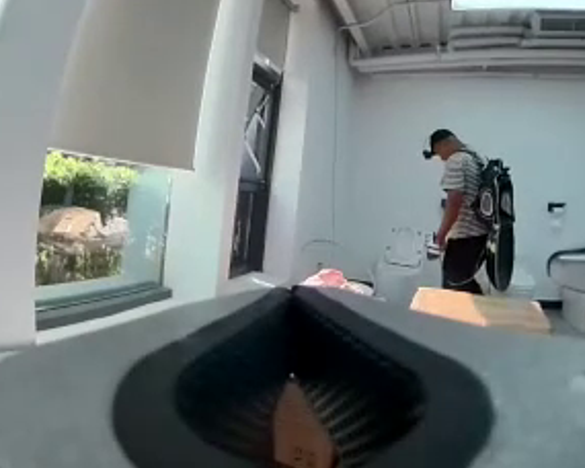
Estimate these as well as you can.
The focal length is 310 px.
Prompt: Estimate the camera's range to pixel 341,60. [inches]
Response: That's 107.6 in.

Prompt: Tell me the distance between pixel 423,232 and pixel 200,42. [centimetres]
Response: ~291.9 cm

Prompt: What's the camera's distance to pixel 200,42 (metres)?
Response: 1.295 m, roughly.

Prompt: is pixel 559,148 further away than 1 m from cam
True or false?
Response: True

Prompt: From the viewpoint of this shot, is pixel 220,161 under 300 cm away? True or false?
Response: True

